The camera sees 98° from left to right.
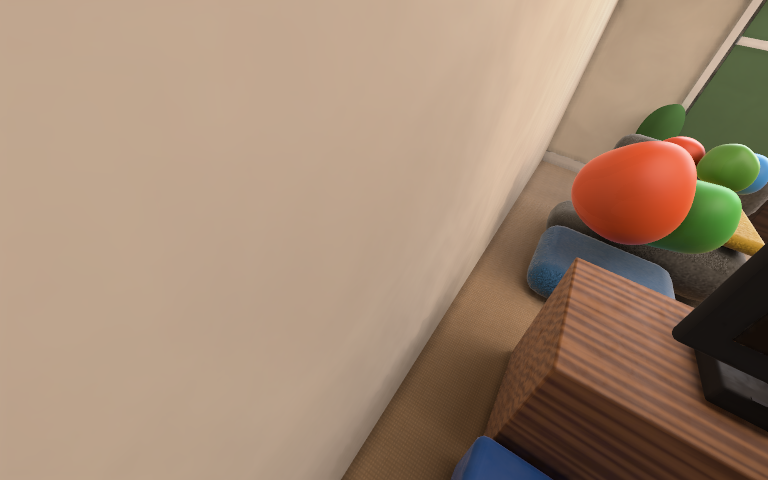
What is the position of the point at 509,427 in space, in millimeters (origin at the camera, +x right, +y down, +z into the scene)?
(345, 516, 928)

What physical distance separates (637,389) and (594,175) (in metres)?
0.998

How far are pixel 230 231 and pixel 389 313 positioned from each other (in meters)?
0.437

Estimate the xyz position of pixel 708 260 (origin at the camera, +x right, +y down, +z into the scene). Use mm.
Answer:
(1705, 108, 1772)

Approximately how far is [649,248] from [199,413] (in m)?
2.280

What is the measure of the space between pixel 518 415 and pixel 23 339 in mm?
1004

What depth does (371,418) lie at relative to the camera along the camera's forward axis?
0.982 m

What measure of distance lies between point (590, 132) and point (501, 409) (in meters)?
2.983

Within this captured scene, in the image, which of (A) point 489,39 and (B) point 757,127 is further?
(B) point 757,127

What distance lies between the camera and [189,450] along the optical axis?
23.7cm

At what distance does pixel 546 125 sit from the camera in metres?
1.863

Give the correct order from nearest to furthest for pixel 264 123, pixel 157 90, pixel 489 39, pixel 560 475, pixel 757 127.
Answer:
pixel 157 90, pixel 264 123, pixel 489 39, pixel 560 475, pixel 757 127

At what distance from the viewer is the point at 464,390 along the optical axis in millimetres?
1285

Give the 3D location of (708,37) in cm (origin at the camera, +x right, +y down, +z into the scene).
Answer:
(238.6, -148.9, 248.0)

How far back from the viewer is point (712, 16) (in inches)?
95.44

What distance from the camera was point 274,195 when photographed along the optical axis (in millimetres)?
196

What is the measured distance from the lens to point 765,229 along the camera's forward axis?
8.222ft

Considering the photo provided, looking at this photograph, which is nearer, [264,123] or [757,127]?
[264,123]

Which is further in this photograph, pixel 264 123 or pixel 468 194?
pixel 468 194

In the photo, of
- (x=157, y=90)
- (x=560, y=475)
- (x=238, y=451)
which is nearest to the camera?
(x=157, y=90)

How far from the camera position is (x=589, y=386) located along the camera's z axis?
0.740m

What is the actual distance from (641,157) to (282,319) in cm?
159.8

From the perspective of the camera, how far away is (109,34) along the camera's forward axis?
3.98 inches
